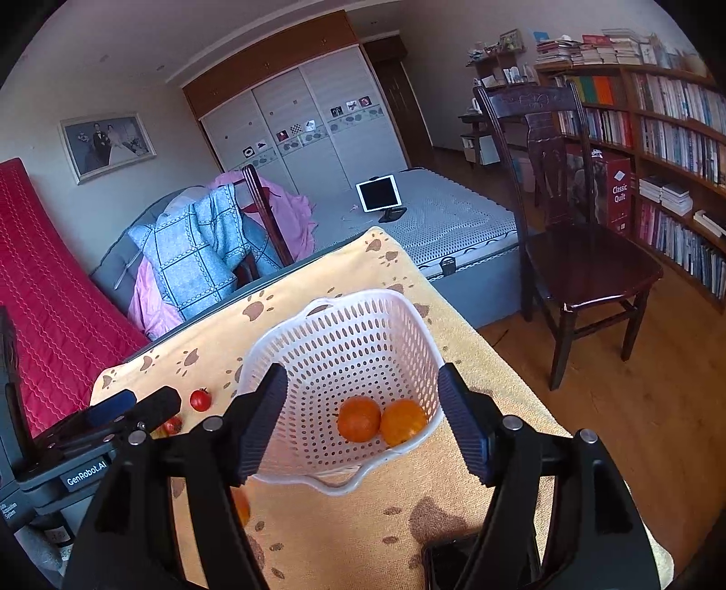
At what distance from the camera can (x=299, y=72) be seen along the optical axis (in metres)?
2.66

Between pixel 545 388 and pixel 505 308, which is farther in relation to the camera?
pixel 505 308

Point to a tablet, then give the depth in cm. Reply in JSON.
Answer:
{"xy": [379, 193], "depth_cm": 139.6}

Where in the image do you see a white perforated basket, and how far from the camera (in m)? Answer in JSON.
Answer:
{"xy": [345, 345], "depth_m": 0.288}

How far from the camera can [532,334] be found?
1001 millimetres

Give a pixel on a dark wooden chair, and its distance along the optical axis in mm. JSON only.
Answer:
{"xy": [586, 268], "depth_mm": 617}

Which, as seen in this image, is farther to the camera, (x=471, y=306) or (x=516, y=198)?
(x=471, y=306)

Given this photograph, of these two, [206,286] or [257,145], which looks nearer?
[206,286]

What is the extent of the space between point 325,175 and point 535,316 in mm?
3189

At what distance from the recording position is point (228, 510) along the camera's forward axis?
4.4 centimetres

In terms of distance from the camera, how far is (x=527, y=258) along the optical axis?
2.873 ft

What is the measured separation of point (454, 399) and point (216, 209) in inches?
33.65

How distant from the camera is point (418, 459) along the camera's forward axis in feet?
0.63

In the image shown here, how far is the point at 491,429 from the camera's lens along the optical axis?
0.07m

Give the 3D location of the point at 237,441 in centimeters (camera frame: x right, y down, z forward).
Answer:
(-3.7, 4.3, 6.9)

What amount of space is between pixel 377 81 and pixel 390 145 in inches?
36.70

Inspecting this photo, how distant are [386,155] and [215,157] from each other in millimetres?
2365

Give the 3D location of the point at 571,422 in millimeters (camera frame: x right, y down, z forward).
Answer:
(696, 410, 655)

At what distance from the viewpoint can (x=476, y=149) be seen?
8.701 feet

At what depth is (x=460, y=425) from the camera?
0.09m
